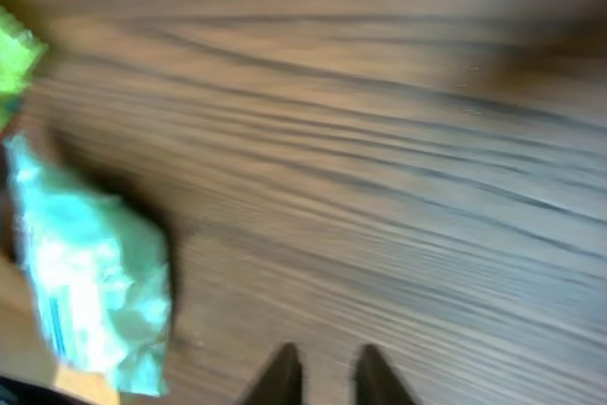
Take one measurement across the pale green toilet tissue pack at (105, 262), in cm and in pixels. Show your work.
Real size ≈ 6.1 cm
Opposite edges: (26, 273), (165, 255)
Size in pixels = √((165 - 26)² + (273 - 255)²) = 140 px
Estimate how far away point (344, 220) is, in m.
0.149
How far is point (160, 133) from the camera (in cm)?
16.9
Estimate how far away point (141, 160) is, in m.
0.183
